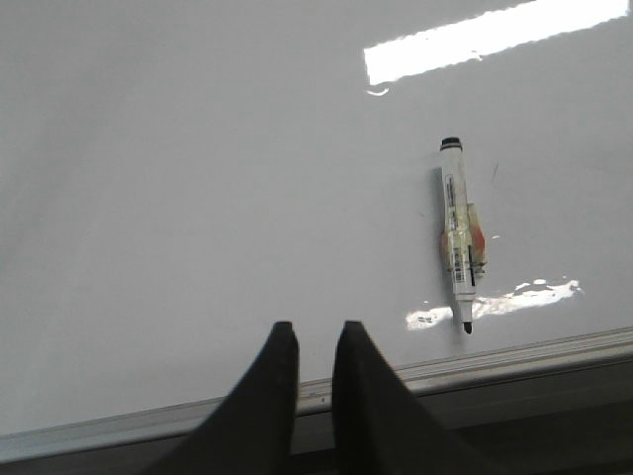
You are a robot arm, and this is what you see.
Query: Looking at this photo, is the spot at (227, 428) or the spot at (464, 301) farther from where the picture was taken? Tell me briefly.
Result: The spot at (464, 301) is more distant.
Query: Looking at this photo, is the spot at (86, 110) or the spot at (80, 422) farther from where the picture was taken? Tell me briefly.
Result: The spot at (86, 110) is more distant.
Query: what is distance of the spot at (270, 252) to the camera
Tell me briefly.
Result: Looks like 367 mm.
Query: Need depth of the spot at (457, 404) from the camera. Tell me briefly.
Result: The camera is 342 mm from the spot at (457, 404).
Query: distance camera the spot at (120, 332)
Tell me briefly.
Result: About 363 mm from the camera.
